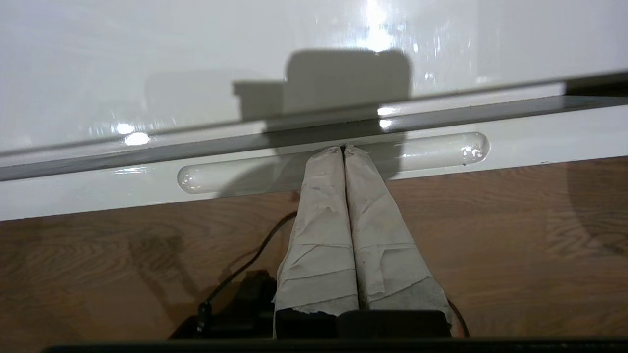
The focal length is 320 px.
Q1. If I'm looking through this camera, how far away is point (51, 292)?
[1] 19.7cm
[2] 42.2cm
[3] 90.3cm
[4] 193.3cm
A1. 3

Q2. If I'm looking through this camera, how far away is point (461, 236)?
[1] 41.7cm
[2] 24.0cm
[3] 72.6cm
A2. 3

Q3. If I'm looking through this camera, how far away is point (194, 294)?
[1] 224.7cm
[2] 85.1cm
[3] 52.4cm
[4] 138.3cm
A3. 2

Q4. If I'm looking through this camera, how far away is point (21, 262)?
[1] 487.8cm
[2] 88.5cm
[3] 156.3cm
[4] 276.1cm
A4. 2

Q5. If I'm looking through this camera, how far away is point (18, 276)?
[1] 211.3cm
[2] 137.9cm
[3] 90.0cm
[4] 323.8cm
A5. 3

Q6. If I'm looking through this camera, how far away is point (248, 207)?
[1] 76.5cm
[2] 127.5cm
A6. 1

